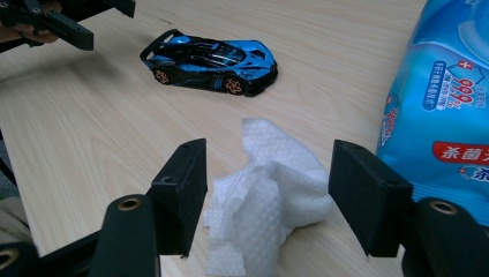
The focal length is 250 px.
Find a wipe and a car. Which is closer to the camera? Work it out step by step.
Wipe: pixel (434, 139), depth ≈ 12.7 cm
Car: pixel (230, 66), depth ≈ 25.1 cm
Depths: 12.7 < 25.1
Answer: wipe
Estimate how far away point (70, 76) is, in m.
0.336
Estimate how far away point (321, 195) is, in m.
0.129
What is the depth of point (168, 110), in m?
0.255
